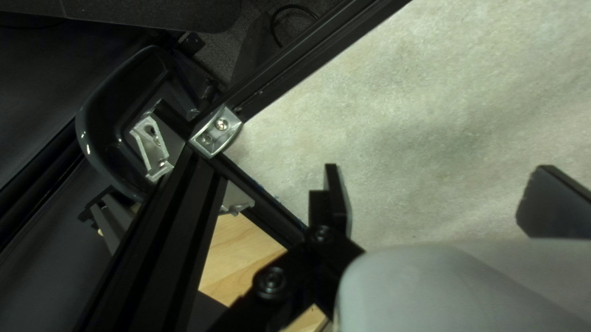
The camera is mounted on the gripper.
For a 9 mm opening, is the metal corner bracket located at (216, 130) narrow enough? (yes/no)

No

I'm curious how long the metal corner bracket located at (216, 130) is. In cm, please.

3.5

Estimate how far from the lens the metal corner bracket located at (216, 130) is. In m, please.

0.226

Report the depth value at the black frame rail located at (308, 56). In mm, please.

204

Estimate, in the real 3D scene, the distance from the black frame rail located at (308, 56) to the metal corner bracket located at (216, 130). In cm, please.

8.0

